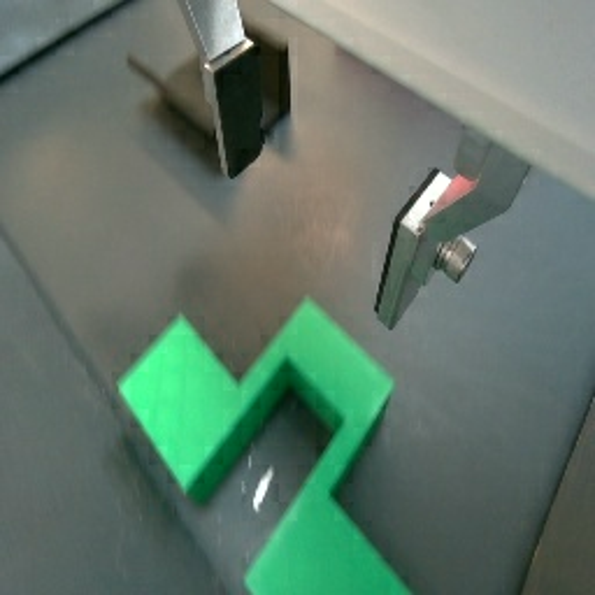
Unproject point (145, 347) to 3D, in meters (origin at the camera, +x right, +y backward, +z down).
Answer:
(-0.096, -0.240, 0.025)

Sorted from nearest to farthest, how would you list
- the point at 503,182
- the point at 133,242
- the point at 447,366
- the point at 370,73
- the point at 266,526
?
1. the point at 503,182
2. the point at 266,526
3. the point at 447,366
4. the point at 133,242
5. the point at 370,73

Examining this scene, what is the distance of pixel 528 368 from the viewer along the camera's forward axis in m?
0.219

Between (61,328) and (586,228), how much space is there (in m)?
0.375

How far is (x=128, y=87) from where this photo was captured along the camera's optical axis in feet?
1.200

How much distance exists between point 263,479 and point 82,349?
0.140 meters

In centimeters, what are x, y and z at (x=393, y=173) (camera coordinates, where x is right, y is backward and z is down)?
(8.4, -29.4, -7.5)

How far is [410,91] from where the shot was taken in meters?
0.336

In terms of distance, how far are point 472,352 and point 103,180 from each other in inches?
12.00

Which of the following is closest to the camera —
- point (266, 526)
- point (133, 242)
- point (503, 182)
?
point (503, 182)

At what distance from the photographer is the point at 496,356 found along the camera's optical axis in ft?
0.731

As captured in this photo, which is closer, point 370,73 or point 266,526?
point 266,526

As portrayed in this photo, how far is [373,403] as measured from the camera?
184mm

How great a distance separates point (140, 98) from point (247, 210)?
166 mm

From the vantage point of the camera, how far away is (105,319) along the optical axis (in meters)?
0.250

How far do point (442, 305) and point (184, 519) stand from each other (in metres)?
0.186

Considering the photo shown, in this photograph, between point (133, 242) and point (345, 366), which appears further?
point (133, 242)

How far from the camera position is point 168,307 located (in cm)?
25.1

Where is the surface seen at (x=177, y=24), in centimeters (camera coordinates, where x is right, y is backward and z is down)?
(-13.0, -41.2, -23.5)

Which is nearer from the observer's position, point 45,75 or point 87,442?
point 87,442

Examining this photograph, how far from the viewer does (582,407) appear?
0.207 meters

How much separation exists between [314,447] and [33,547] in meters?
0.134

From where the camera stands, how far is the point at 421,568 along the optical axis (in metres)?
0.179
